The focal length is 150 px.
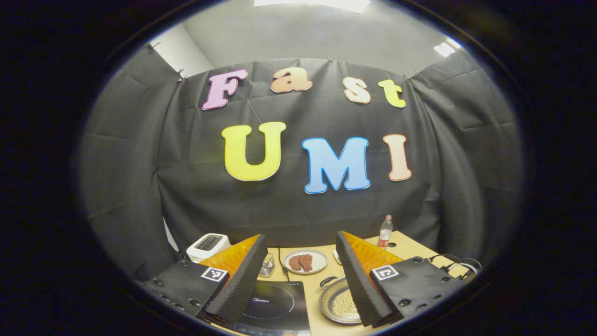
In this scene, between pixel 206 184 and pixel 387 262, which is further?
pixel 206 184

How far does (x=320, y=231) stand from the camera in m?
0.79

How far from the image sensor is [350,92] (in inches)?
34.67

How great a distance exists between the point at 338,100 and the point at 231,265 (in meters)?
1.02

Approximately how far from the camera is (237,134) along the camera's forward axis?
2.591 ft

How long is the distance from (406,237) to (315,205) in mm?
649

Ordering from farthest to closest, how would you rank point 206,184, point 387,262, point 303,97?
1. point 303,97
2. point 206,184
3. point 387,262

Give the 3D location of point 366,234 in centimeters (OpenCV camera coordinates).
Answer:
(43.8, 46.9, 79.6)

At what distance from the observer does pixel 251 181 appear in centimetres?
77.3

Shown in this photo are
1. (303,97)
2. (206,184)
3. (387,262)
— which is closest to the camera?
(387,262)

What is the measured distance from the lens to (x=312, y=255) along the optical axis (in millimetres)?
673

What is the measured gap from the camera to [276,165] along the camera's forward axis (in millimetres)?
785

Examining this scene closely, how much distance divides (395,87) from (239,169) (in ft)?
4.73

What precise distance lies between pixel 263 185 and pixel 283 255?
456 mm

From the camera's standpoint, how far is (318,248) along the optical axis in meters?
0.76

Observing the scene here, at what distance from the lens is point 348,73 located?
2.939 feet

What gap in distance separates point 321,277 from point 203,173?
0.88 m

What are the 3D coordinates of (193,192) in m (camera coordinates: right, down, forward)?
(-0.645, 0.162, 0.742)

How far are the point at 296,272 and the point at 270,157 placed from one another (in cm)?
67.1

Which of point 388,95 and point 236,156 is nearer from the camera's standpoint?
point 236,156

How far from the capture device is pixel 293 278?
49.0cm

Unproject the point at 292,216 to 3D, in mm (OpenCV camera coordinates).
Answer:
(-31, 291, 785)

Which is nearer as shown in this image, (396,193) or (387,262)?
(387,262)
